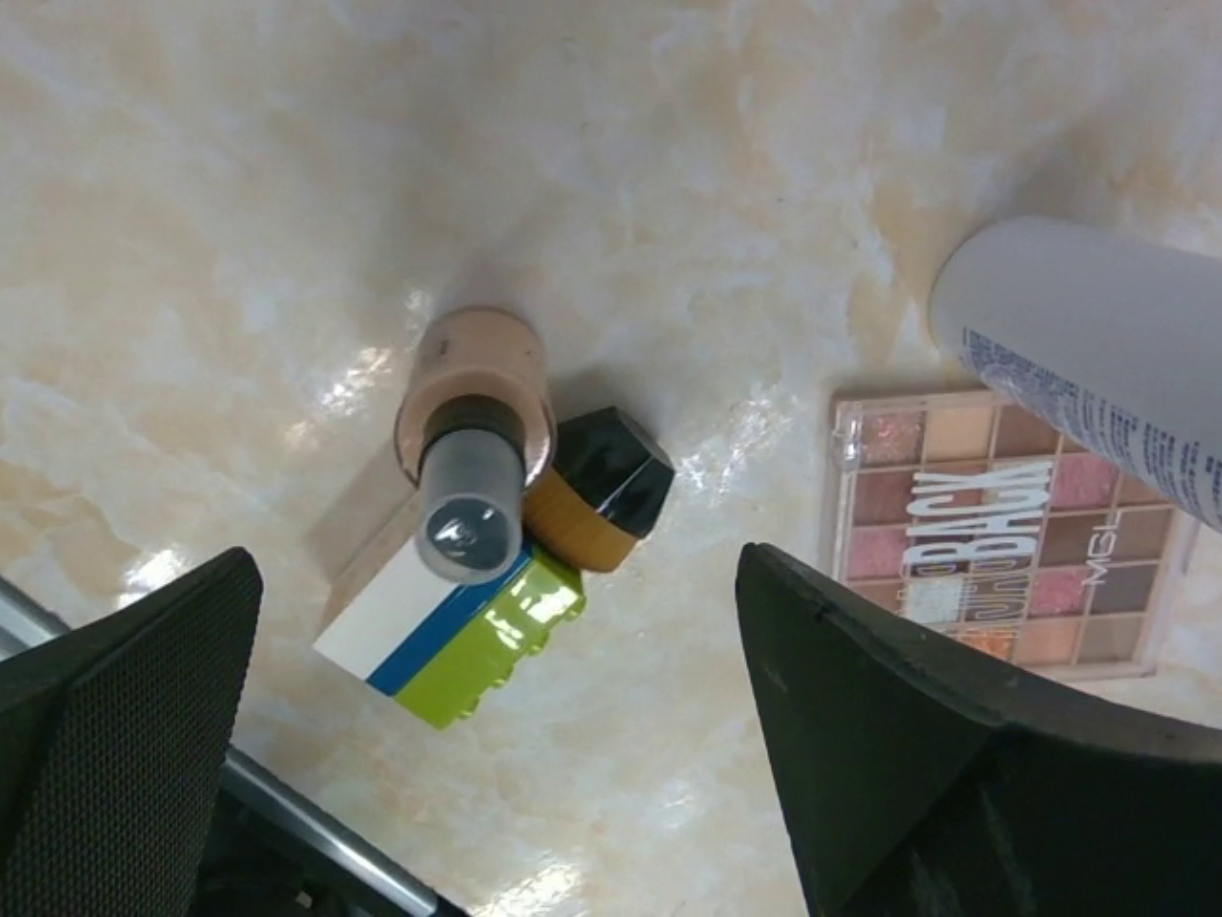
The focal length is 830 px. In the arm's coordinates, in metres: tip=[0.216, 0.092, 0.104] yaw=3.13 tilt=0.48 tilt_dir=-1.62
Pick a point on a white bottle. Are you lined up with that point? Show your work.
White bottle: pixel (1127, 333)
Spot straight below the gripper: (496, 565)
Gap right in the image ≈ 0.121 m
Gap up in the image ≈ 0.037 m
Image right, in the arm's axes = (cos(yaw), sin(yaw)) = (cos(3.13), sin(3.13)) = (-1.000, 0.012)
Image up, in the arm's axes = (-sin(yaw), cos(yaw)) = (-0.012, -1.000)
Move = gap right × image right + gap up × image up = 0.121 × (-1.000, 0.012) + 0.037 × (-0.012, -1.000) = (-0.121, -0.036) m
New position = tip + move = (0.216, 0.092) + (-0.121, -0.036) = (0.095, 0.056) m
Distance to move = √((-0.121)² + (-0.036)²) = 0.126 m
Lined up (within 0.02 m)? 0.126 ≥ 0.02, so no
